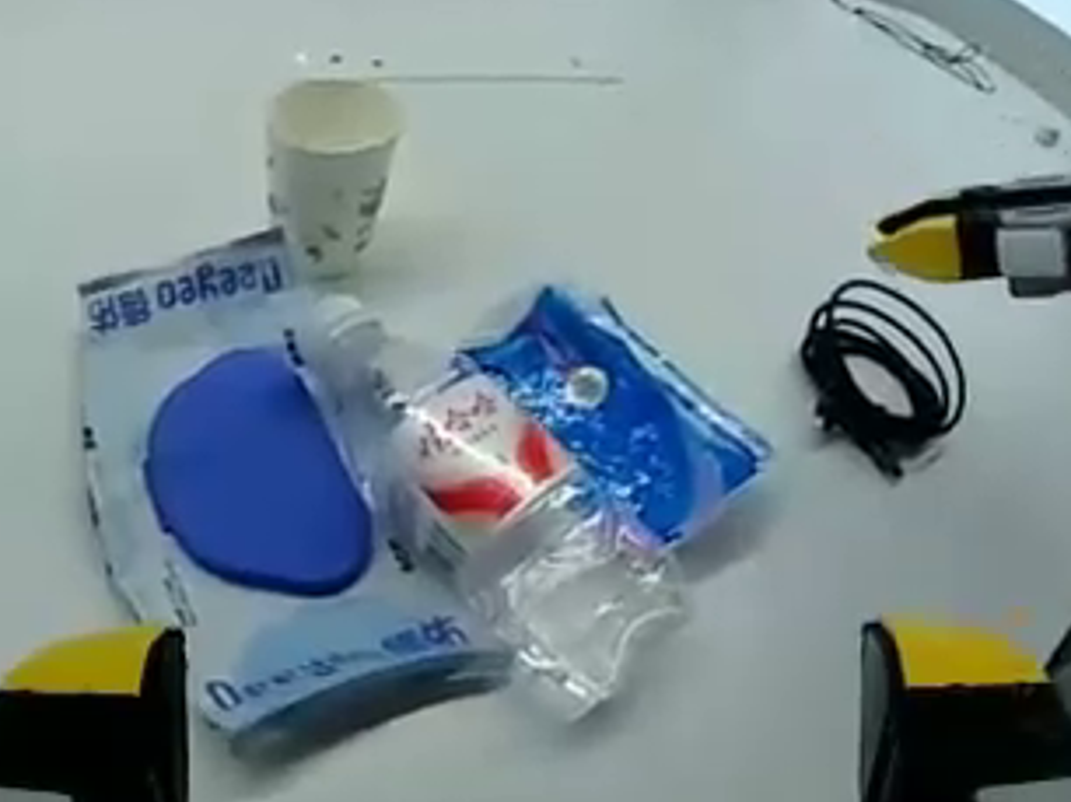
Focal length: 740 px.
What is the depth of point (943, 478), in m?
0.360
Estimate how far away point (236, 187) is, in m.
0.398
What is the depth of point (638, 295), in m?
0.413
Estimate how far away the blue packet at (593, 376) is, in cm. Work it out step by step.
Physical size ≈ 12.7 cm
Edges: (518, 302), (723, 503)
Size in the image = √((723 − 518)² + (503 − 302)²) = 287 px
Distance from the camera = focal length × physical size / size in the image = 740 × 12.7 / 287 = 32.7 cm
